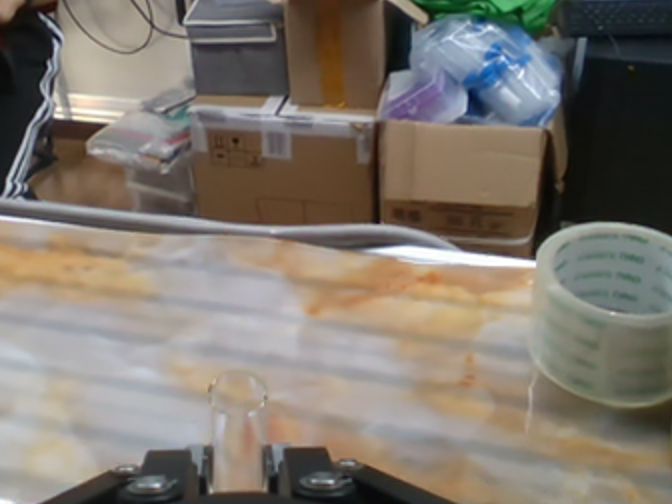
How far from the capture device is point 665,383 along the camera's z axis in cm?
52.1

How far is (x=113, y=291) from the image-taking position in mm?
618

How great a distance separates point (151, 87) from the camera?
2309 mm

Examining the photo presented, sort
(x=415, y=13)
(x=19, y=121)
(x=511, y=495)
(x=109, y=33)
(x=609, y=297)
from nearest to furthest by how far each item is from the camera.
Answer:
(x=511, y=495) → (x=609, y=297) → (x=19, y=121) → (x=415, y=13) → (x=109, y=33)

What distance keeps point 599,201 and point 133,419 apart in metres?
1.438

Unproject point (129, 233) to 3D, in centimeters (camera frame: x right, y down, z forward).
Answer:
(-15.6, -1.4, 67.2)

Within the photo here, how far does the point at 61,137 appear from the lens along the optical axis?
249.1 cm

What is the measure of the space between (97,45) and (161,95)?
23.3 cm

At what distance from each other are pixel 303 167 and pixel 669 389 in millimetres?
1337

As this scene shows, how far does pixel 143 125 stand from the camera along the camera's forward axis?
6.873 ft

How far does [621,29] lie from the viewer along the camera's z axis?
173.1 centimetres

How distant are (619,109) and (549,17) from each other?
0.718ft

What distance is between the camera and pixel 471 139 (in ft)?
5.319

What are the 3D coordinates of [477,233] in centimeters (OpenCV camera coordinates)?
(26.3, -3.7, 172.8)

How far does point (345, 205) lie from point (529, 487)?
1.374 m

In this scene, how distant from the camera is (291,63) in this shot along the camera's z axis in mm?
1743

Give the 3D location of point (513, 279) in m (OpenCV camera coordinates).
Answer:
(0.118, 0.018, 0.624)

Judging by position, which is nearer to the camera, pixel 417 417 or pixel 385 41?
pixel 417 417

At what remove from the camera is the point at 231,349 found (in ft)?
1.872

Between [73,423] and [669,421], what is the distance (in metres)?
0.334

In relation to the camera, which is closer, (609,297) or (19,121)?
(609,297)

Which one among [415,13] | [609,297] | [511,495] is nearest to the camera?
[511,495]

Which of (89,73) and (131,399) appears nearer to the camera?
(131,399)
